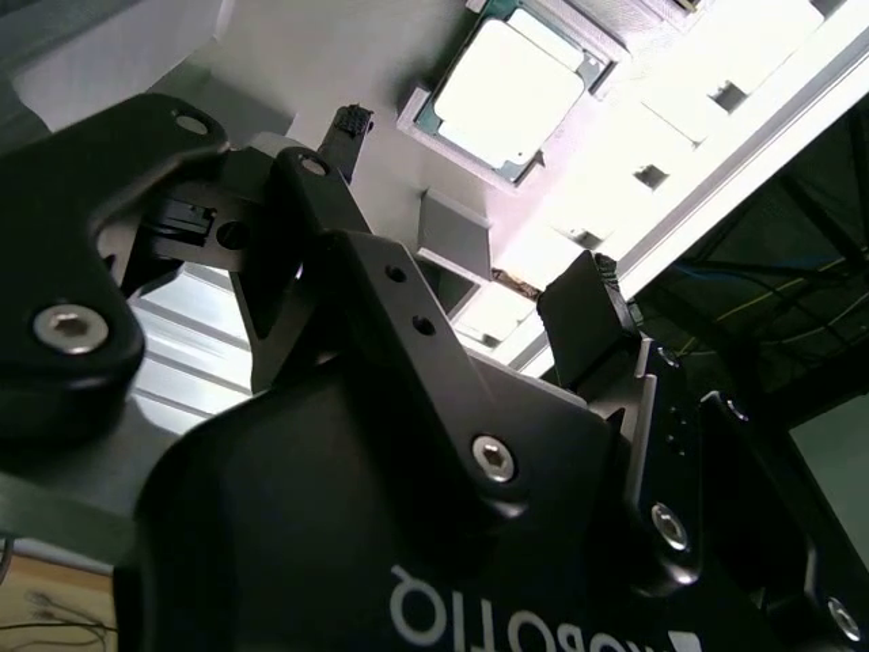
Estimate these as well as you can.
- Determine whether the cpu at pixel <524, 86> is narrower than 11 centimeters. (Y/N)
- Y.
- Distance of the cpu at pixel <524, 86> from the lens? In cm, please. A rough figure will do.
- About 19 centimeters.
